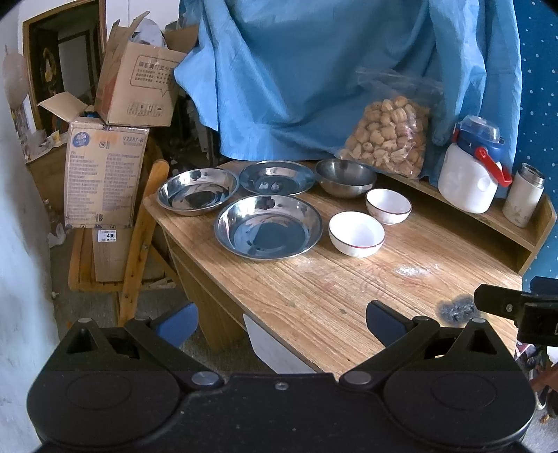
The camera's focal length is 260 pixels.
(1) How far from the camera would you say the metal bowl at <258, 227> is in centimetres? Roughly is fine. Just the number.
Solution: 42
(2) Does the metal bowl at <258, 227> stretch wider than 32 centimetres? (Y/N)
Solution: N.
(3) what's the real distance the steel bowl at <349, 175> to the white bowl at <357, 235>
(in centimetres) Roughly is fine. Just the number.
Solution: 17
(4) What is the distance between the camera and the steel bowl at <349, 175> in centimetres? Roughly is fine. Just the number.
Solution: 52
